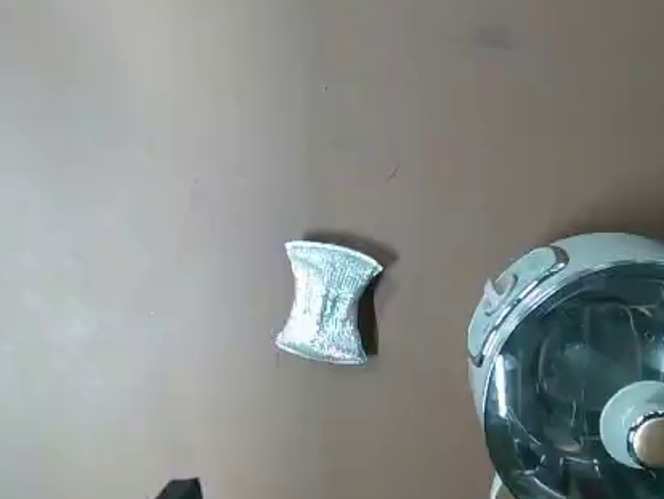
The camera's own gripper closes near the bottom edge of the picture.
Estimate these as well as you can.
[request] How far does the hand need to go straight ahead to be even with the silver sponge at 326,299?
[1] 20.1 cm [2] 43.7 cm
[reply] [2] 43.7 cm
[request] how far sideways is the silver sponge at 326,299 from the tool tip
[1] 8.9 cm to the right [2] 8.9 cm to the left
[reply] [2] 8.9 cm to the left
